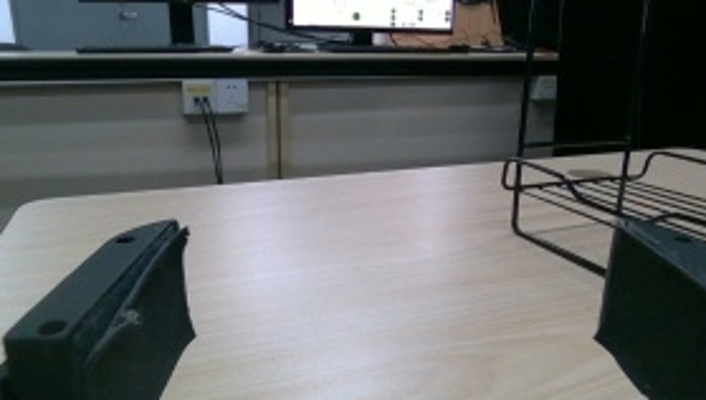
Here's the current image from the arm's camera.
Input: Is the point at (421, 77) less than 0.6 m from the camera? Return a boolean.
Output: False
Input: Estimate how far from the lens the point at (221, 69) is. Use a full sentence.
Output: In camera coordinates, the point at (221, 69) has a depth of 1.30 m.
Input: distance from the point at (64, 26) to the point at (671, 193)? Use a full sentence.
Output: A straight line from the point at (64, 26) to the point at (671, 193) would be 2.82 m long.
